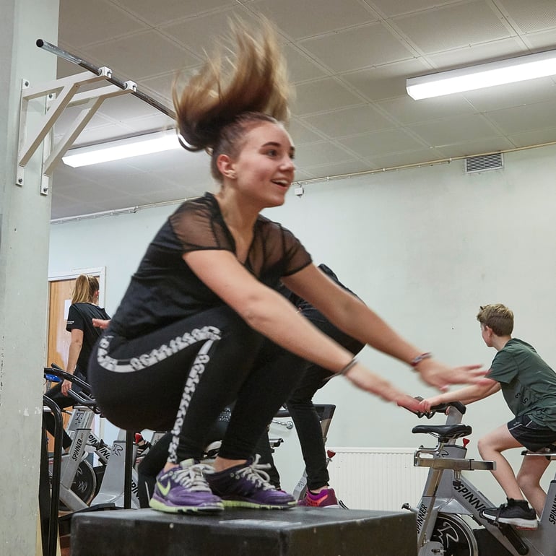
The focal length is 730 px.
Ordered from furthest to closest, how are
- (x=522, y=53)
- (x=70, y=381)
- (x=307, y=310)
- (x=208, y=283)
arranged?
(x=522, y=53) > (x=70, y=381) > (x=307, y=310) > (x=208, y=283)

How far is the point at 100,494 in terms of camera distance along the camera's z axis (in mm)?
4699

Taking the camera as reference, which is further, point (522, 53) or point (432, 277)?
point (432, 277)

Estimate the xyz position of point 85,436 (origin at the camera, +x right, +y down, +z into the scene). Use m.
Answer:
(-1.37, 1.12, 5.19)

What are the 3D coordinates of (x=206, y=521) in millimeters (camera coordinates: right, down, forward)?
(-133, 455, 1367)

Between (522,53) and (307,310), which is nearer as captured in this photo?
(307,310)

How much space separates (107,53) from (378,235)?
3.11 metres

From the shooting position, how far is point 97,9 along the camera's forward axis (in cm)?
420

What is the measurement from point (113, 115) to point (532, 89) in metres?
3.13

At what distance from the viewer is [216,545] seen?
133 cm

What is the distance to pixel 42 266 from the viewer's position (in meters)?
3.14

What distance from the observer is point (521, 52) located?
4.79 metres

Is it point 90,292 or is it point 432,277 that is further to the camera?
point 432,277

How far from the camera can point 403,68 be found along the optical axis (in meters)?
4.95

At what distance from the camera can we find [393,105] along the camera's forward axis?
548cm

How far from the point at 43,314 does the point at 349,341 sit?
1.35 meters

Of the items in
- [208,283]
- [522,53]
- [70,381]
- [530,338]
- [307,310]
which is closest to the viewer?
[208,283]

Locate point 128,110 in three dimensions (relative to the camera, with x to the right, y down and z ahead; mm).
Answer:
(-1138, -1275, 5559)

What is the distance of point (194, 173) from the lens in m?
6.99

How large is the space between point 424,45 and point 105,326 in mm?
3454

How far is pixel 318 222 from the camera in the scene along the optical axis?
7.17m

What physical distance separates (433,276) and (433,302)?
228 mm

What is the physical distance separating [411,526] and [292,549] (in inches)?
16.9
